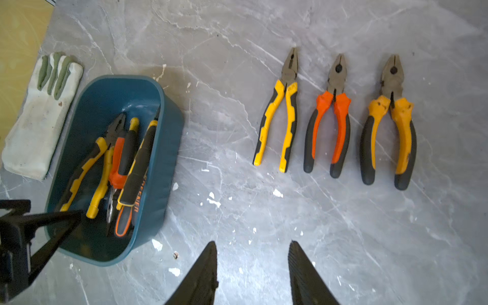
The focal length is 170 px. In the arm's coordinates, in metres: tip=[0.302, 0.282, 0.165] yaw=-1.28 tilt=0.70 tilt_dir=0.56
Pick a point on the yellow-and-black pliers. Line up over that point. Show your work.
Yellow-and-black pliers: at (287, 86)
Spot straight below the gripper: (274, 215)
Gap right in the picture ≈ 0.025 m
Gap up in the picture ≈ 0.175 m
Picture right, in the arm's axes = (cos(yaw), sin(yaw)) = (cos(-1.28), sin(-1.28)) = (0.287, -0.958)
Picture up, in the arm's axes = (-sin(yaw), cos(yaw)) = (0.958, 0.287)
Move = gap right × picture right + gap up × picture up = 0.025 × (0.287, -0.958) + 0.175 × (0.958, 0.287) = (0.175, 0.026) m
Target = tip + move = (0.302, 0.282) + (0.175, 0.026) = (0.477, 0.308) m
Length of the move = √(0.175² + 0.026²) = 0.177 m
Lined up already (within 0.02 m)? 0.177 ≥ 0.02, so no
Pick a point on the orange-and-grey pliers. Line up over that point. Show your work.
Orange-and-grey pliers: at (334, 93)
Spot straight below the gripper: (274, 215)
Gap right in the picture ≈ 0.090 m
Gap up in the picture ≈ 0.159 m
Picture right, in the arm's axes = (cos(yaw), sin(yaw)) = (cos(-1.28), sin(-1.28)) = (0.287, -0.958)
Picture up, in the arm's axes = (-sin(yaw), cos(yaw)) = (0.958, 0.287)
Move = gap right × picture right + gap up × picture up = 0.090 × (0.287, -0.958) + 0.159 × (0.958, 0.287) = (0.178, -0.041) m
Target = tip + move = (0.302, 0.282) + (0.178, -0.041) = (0.480, 0.241) m
Length of the move = √(0.178² + (-0.041)²) = 0.183 m
Lined up already (within 0.02 m)? 0.183 ≥ 0.02, so no
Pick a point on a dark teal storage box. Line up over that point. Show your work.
Dark teal storage box: at (112, 94)
Spot straight below the gripper: (274, 215)
Gap right in the picture ≈ -0.264 m
Gap up in the picture ≈ 0.180 m
Picture right, in the arm's axes = (cos(yaw), sin(yaw)) = (cos(-1.28), sin(-1.28)) = (0.287, -0.958)
Picture up, in the arm's axes = (-sin(yaw), cos(yaw)) = (0.958, 0.287)
Move = gap right × picture right + gap up × picture up = -0.264 × (0.287, -0.958) + 0.180 × (0.958, 0.287) = (0.097, 0.305) m
Target = tip + move = (0.302, 0.282) + (0.097, 0.305) = (0.399, 0.587) m
Length of the move = √(0.097² + 0.305²) = 0.320 m
Lined up already (within 0.02 m)? 0.320 ≥ 0.02, so no
